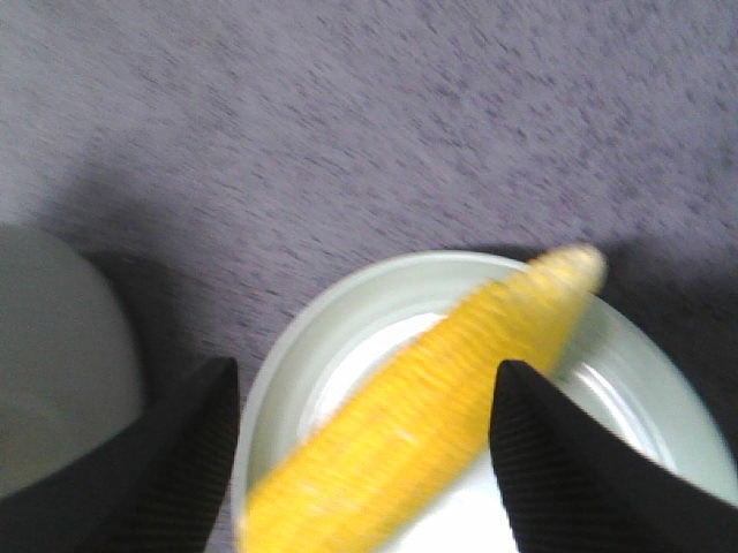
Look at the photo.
to reach the corn the gripper should move how much each direction in its frame
Options: right: 1.7 centimeters / up: 6.1 centimeters / forward: 7.1 centimeters | right: 1.7 centimeters / down: 6.1 centimeters / forward: 7.1 centimeters
right: 1.7 centimeters / down: 6.1 centimeters / forward: 7.1 centimeters
Figure out the distance from the fingertips to the cream plate at 614,371.
Options: 6.4 centimeters | 12.2 centimeters
12.2 centimeters
